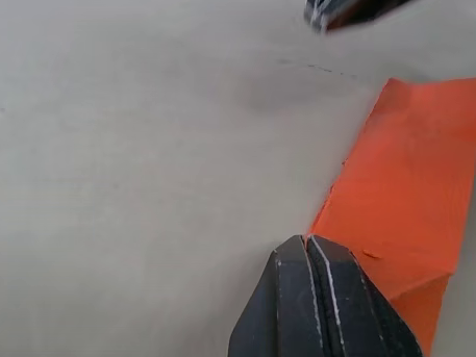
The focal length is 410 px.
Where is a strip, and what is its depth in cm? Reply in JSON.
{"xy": [409, 182], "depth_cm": 11.7}
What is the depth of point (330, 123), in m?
0.139
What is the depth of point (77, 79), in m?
0.139
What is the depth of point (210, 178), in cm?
11.9
